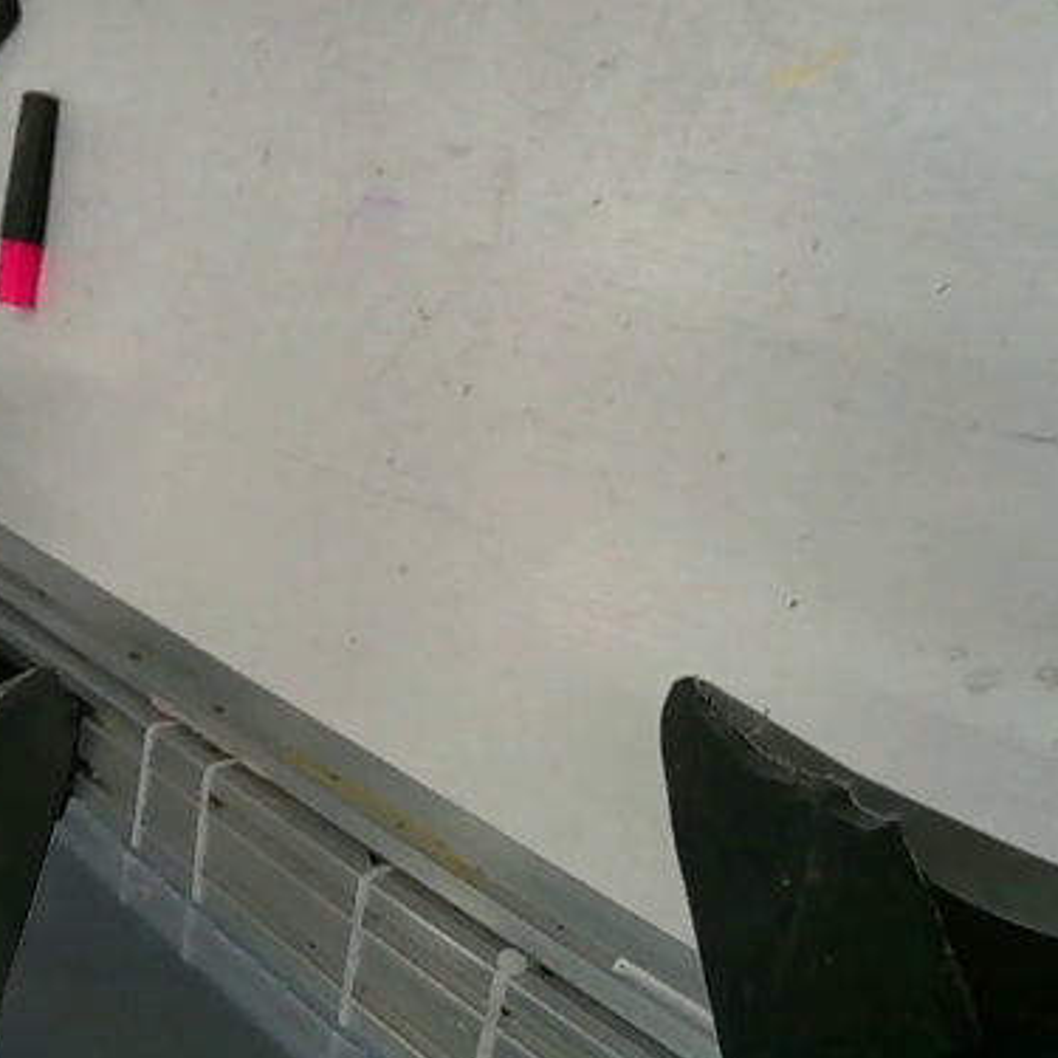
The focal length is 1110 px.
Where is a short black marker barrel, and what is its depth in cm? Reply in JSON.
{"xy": [35, 136], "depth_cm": 54.0}
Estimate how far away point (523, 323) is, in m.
0.343
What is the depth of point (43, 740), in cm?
14.0
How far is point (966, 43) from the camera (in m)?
0.248
